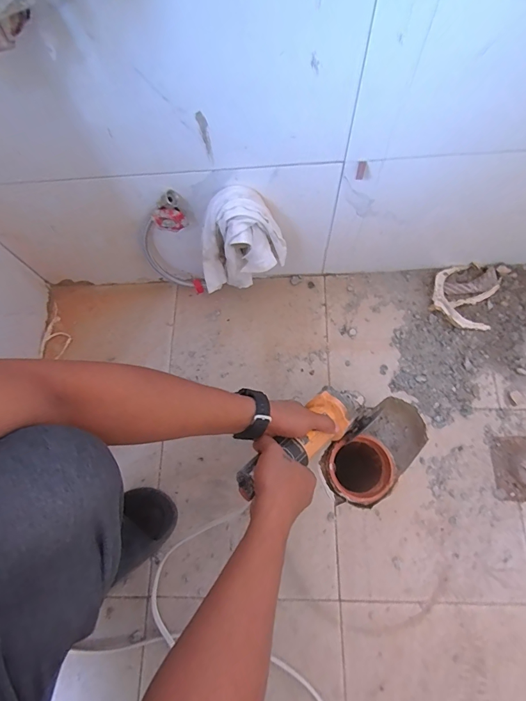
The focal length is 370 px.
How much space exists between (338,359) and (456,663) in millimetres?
496

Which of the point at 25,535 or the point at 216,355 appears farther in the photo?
the point at 216,355

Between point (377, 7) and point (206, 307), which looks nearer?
point (377, 7)

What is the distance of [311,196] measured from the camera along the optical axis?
54.6cm

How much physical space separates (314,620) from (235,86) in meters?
0.724

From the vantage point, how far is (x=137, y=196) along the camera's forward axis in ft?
1.761

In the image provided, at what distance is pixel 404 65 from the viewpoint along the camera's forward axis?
0.367m

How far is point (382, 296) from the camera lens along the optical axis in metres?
0.744

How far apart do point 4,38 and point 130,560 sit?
0.644 meters

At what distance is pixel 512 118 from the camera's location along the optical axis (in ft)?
1.420

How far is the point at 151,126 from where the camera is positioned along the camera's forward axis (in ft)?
1.421

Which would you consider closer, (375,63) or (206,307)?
(375,63)

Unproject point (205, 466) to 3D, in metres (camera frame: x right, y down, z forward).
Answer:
(-0.102, 0.205, 0.646)

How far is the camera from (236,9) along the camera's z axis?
1.057ft

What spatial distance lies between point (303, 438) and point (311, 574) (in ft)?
0.794

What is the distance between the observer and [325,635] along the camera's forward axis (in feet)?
1.824

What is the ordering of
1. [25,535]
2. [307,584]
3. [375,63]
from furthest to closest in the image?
[307,584] > [375,63] > [25,535]

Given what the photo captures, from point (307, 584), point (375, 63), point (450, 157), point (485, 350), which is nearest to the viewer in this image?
point (375, 63)

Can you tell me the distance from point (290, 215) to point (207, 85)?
23.8cm

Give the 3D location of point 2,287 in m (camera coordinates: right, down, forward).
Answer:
(-0.468, -0.113, 0.658)

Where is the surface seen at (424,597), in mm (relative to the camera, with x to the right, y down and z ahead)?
(252, 384, 571)

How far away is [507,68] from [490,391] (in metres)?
0.503

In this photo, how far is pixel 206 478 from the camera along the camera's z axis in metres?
0.638
